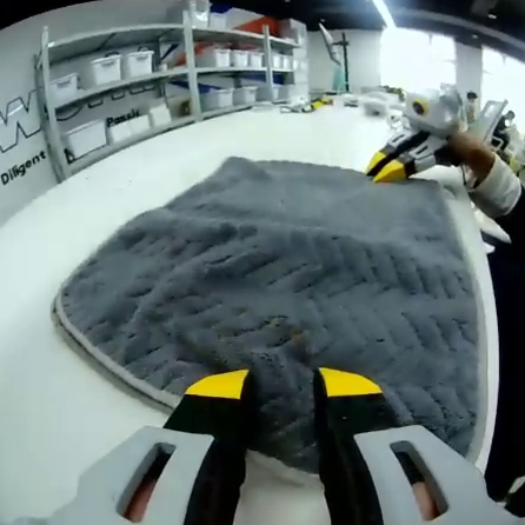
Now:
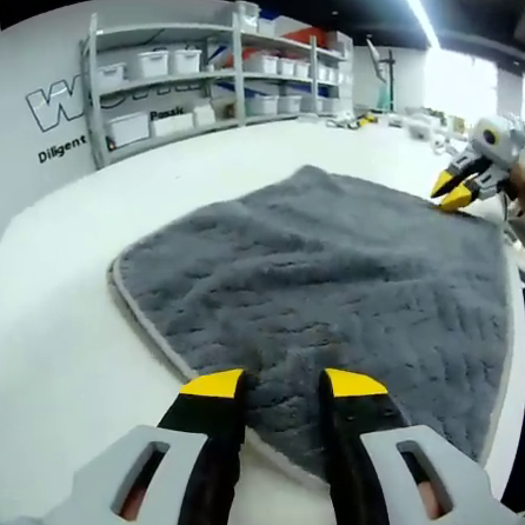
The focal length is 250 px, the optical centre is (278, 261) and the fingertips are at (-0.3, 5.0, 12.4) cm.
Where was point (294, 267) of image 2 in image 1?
[234, 259]
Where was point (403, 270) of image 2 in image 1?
[350, 246]
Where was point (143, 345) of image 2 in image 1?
[103, 379]
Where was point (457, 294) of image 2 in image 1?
[415, 261]
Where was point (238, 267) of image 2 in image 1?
[177, 274]
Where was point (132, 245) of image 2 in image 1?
[69, 277]
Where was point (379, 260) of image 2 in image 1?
[320, 239]
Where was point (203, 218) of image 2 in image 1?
[131, 231]
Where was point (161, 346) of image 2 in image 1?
[123, 377]
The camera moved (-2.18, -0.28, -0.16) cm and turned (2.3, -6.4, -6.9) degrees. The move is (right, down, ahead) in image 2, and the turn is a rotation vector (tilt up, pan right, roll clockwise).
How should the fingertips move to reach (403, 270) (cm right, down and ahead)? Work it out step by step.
In image 1: (350, 246)
Lens distortion: too large to triangulate
Estimated depth ≈ 18.3 cm
Right of the camera ≈ 10.0 cm
Down from the camera ≈ 0.7 cm
From the fingertips = (right, down, depth) - fingertips = (10.0, 0.7, 18.3) - (-0.3, 5.0, 12.4) = (10.3, -4.3, 5.9) cm
Between the fingers? no
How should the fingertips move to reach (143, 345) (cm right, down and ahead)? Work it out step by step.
In image 1: (103, 379)
Lens distortion: too large to triangulate
Estimated depth ≈ 15.2 cm
Right of the camera ≈ -9.7 cm
Down from the camera ≈ 6.0 cm
From the fingertips = (right, down, depth) - fingertips = (-9.7, 6.0, 15.2) - (-0.3, 5.0, 12.4) = (-9.4, 1.0, 2.8) cm
Between the fingers? no
